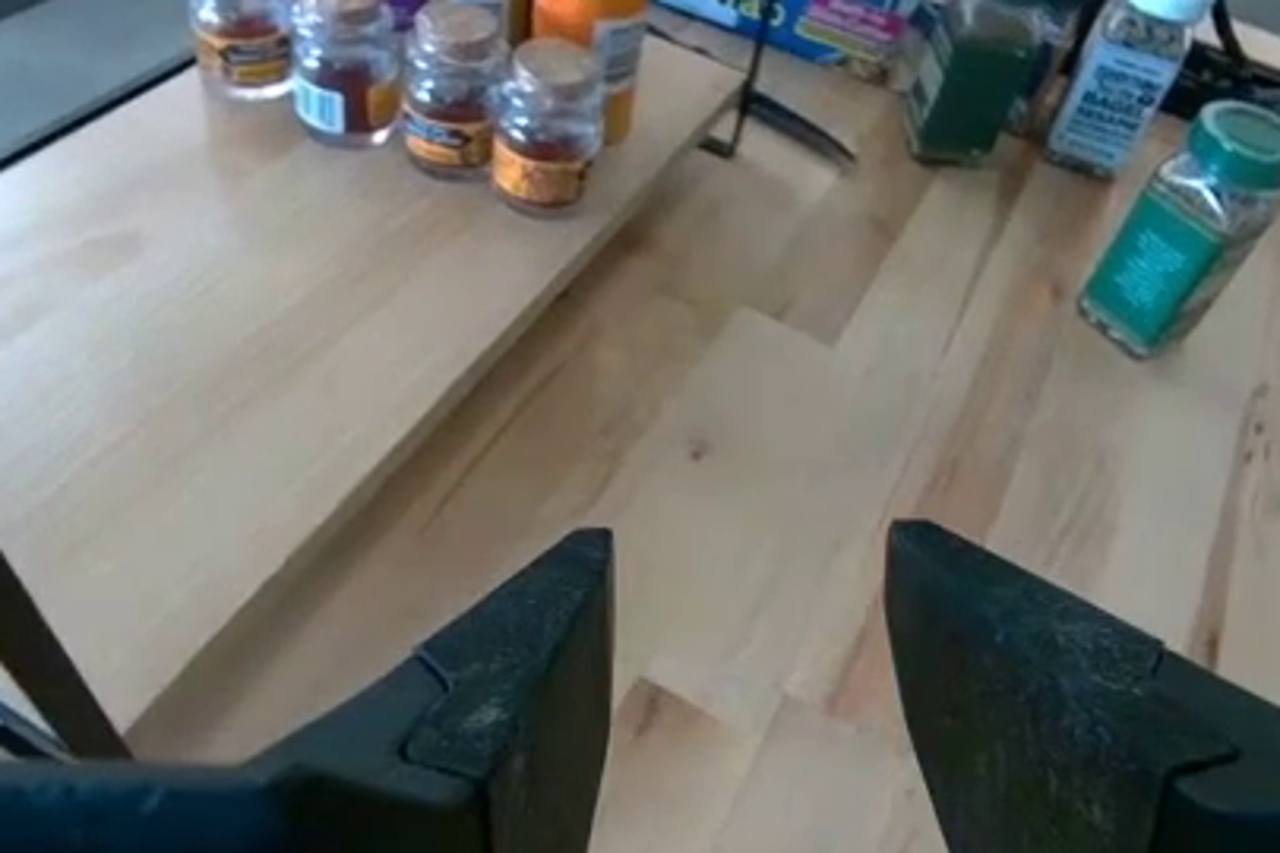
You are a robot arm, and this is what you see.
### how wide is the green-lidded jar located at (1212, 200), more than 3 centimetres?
yes

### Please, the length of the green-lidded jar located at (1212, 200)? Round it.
11 centimetres

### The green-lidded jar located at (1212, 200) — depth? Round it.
42 centimetres

